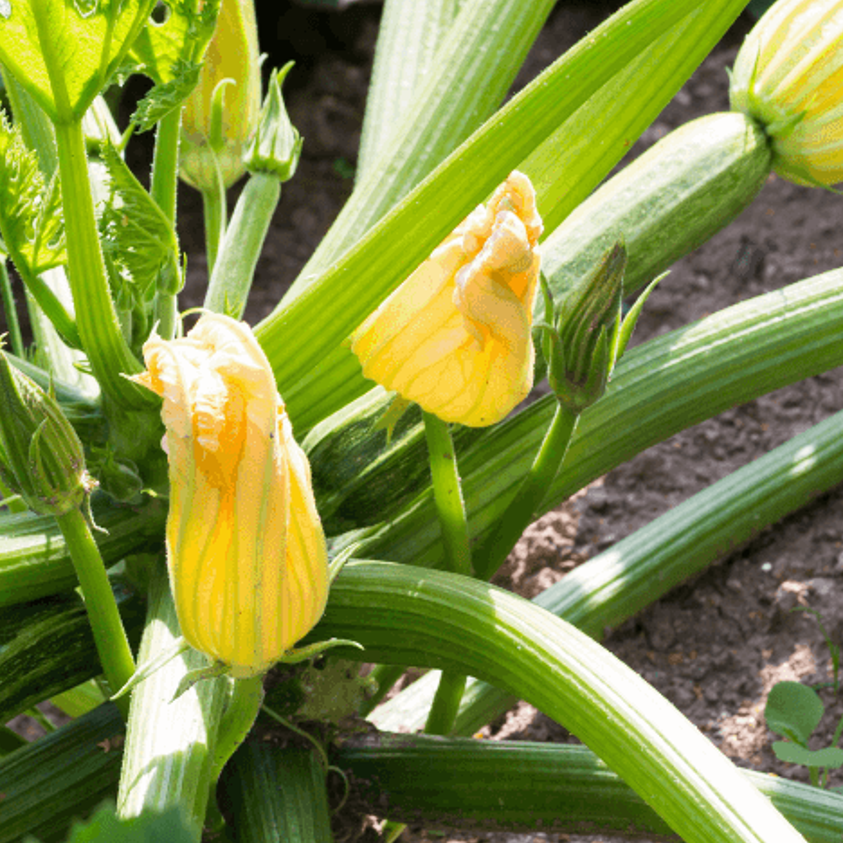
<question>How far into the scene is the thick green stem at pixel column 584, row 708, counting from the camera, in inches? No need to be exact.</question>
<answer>About 28 in</answer>
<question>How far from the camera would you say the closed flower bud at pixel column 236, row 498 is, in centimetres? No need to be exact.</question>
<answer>About 68 cm</answer>
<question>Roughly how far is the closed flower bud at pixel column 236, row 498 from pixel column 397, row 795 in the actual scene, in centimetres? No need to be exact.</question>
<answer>About 20 cm</answer>
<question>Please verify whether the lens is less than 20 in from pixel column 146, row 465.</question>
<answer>Nope</answer>
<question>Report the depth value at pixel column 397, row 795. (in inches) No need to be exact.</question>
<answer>About 33 in</answer>
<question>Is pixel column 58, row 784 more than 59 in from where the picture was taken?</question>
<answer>Nope</answer>
